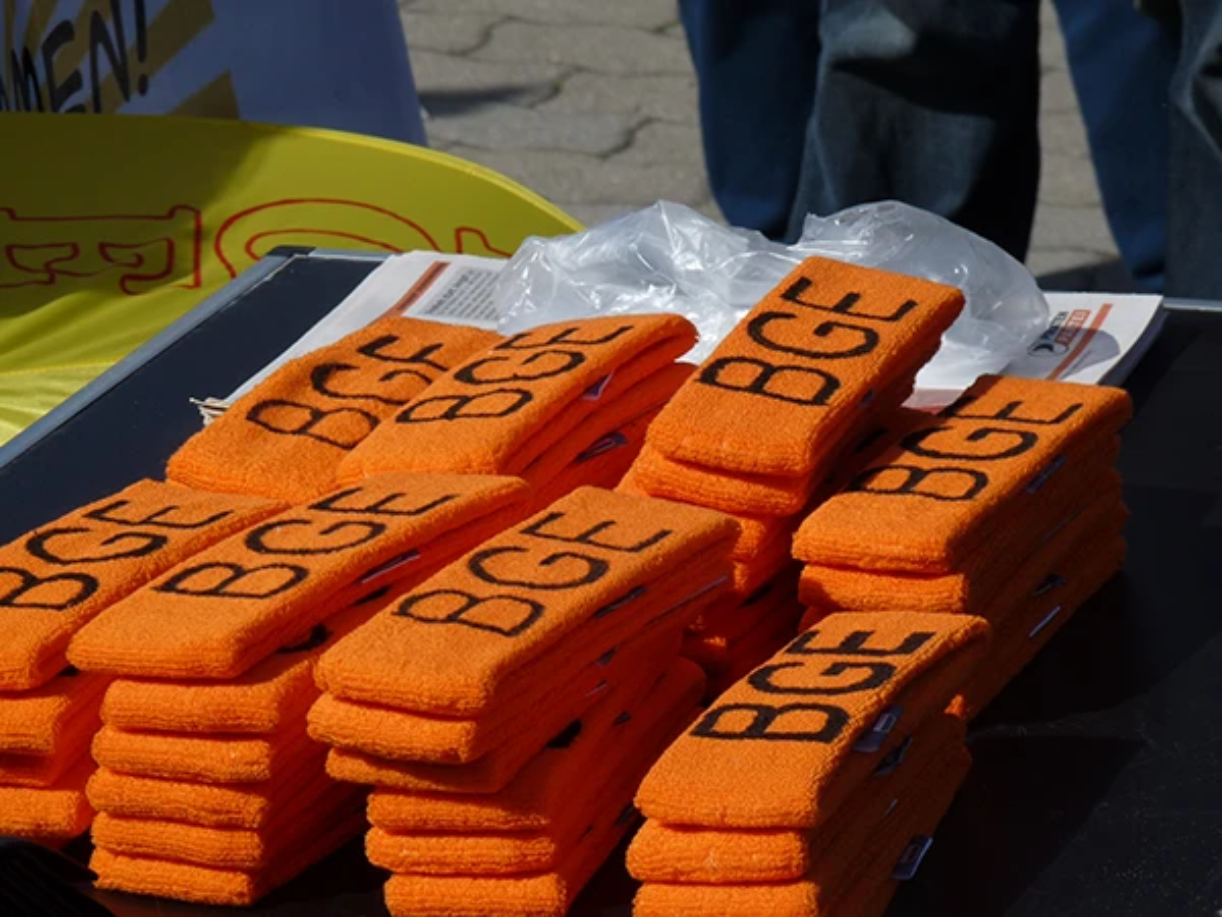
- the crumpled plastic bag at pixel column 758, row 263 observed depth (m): 1.64
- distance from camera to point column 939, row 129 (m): 2.35
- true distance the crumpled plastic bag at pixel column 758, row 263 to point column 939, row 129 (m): 0.75
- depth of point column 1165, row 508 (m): 1.43
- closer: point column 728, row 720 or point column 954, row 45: point column 728, row 720
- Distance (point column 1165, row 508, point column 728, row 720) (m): 0.38
